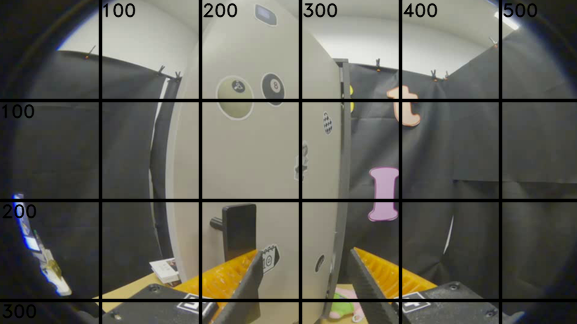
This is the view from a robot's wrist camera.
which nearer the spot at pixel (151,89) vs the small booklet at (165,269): small booklet at (165,269)
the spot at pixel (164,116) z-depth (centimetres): 113
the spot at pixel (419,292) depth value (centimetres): 6
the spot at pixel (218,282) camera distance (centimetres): 9
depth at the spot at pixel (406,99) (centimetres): 90
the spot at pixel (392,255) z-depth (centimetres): 83
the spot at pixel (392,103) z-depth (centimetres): 92
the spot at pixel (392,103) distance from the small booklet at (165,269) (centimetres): 144
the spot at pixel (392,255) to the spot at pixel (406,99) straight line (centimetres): 97
